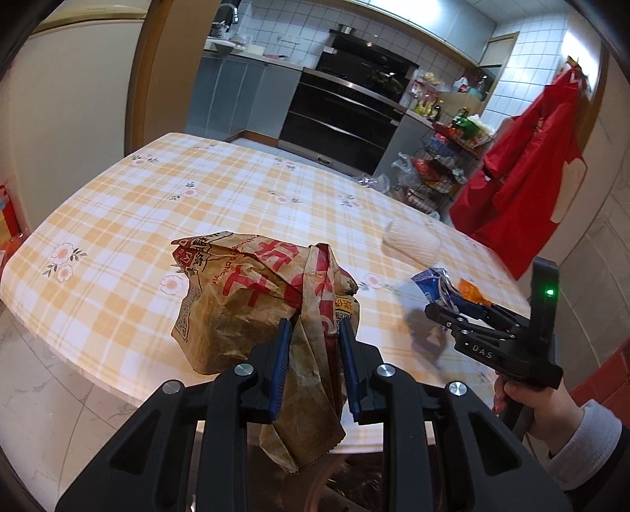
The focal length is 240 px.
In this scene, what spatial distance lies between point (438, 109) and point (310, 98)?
112.4 centimetres

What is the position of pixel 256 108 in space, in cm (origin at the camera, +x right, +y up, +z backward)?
(-49.2, 133.3, -176.6)

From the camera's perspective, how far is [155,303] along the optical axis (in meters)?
0.21

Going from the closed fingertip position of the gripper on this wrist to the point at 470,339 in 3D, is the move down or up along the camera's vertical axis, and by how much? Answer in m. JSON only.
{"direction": "down", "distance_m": 0.036}

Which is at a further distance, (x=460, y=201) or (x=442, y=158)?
(x=442, y=158)

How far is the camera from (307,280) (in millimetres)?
124

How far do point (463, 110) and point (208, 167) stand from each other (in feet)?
5.16

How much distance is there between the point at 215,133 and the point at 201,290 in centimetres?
168.1

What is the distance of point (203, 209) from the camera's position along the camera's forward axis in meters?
0.34

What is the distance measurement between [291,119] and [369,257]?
1.89 m

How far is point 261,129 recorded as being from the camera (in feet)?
6.25

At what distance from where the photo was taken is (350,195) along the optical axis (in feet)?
1.81

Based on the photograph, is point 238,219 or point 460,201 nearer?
point 238,219

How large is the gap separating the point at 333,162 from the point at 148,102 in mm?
1682

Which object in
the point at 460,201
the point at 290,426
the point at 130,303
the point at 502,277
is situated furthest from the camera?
the point at 460,201

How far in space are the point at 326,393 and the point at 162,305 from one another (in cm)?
20.1

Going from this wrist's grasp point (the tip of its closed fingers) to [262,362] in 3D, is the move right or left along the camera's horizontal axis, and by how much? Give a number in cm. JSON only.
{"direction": "left", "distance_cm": 1.8}

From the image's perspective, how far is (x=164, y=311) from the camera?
20.9cm

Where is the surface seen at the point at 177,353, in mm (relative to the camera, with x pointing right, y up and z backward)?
(-125, -84, -187)

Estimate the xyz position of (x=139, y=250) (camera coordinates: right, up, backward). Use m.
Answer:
(-0.215, 0.014, -0.244)

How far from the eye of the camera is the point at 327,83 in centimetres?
156.7

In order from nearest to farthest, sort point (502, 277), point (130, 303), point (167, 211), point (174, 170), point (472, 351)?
point (472, 351) < point (130, 303) < point (167, 211) < point (174, 170) < point (502, 277)

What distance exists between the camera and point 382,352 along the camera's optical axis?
0.27m

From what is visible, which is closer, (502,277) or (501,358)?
(501,358)

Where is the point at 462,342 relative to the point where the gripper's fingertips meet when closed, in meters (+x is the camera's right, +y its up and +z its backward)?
(0.139, -0.040, -0.054)

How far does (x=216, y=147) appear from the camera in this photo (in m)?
0.52

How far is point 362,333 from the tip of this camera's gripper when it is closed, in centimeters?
17.0
